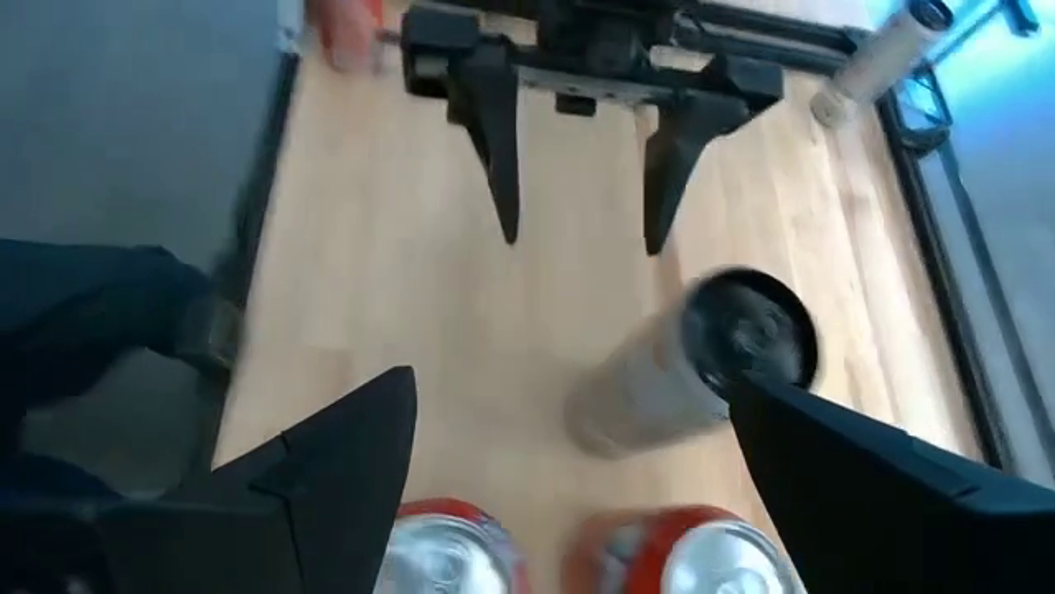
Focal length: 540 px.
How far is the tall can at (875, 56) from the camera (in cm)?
61.9
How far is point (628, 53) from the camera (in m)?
0.252
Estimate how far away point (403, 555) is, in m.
0.169
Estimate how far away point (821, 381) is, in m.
0.545
